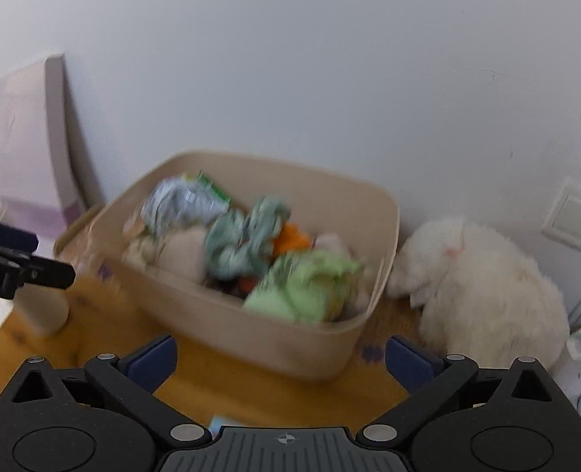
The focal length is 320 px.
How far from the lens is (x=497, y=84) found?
0.823ft

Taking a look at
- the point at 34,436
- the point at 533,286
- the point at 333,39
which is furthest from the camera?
the point at 333,39

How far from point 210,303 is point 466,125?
30.9 centimetres

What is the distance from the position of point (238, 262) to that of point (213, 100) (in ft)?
0.827

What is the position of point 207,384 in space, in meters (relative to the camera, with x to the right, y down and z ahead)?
(-0.078, 0.139, 0.274)

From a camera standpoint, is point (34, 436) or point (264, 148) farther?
point (264, 148)

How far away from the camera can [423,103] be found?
0.313 metres

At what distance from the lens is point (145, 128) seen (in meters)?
0.434

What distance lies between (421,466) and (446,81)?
0.346 m

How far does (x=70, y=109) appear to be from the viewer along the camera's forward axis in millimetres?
429

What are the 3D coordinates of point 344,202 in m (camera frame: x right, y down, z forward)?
(0.063, -0.039, 0.372)

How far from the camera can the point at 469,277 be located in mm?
269

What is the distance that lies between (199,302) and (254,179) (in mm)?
201

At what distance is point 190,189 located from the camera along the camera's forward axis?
0.339m

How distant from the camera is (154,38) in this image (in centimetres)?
35.4

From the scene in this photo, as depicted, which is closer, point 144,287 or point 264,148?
point 144,287

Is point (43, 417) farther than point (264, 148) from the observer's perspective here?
No

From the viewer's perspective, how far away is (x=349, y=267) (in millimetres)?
264

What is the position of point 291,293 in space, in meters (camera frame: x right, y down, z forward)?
(0.001, 0.045, 0.251)

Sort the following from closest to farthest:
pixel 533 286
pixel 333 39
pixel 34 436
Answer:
pixel 34 436
pixel 533 286
pixel 333 39

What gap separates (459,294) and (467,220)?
0.424 feet

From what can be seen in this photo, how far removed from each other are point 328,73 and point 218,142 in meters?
0.182

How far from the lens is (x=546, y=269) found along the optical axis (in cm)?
31.4
